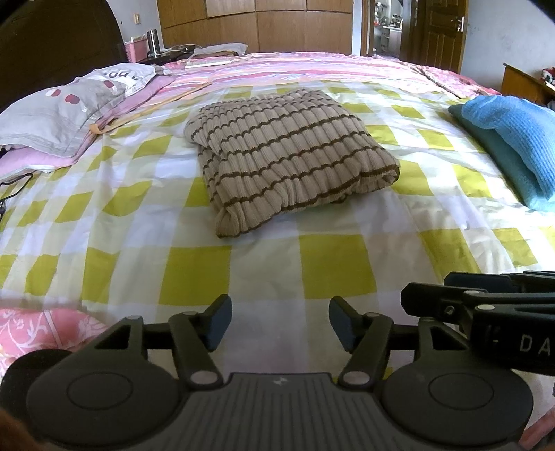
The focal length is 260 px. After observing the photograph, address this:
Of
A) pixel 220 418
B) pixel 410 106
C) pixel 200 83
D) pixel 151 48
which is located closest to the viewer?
pixel 220 418

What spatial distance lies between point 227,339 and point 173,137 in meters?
0.33

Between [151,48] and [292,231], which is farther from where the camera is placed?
[151,48]

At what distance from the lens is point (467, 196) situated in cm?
26.1

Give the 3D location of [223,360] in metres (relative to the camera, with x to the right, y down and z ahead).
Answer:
(-0.037, 0.079, 0.156)

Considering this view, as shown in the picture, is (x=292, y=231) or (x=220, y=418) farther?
(x=292, y=231)

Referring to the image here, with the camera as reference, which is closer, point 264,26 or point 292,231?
point 292,231

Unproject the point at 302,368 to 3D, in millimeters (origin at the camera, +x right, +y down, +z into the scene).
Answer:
(15, 82, 152)

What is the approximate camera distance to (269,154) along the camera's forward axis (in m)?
0.24

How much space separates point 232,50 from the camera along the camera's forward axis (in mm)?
1156

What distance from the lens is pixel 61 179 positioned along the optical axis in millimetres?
322

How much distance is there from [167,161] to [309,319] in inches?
10.82

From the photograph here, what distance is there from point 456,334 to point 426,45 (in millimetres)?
3499

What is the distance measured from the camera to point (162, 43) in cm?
165.7

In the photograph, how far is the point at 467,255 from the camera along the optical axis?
0.20 meters

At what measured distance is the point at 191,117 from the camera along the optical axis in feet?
1.37

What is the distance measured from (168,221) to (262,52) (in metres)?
2.32

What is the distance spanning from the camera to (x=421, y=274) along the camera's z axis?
19.1 cm

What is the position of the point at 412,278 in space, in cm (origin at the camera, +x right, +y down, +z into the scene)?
(10.7, 3.1, 18.9)

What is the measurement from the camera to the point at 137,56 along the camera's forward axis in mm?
1078

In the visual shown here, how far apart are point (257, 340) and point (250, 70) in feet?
2.88

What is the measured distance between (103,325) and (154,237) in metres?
0.10

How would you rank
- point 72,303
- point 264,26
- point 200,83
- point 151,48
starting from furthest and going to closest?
point 264,26
point 151,48
point 200,83
point 72,303
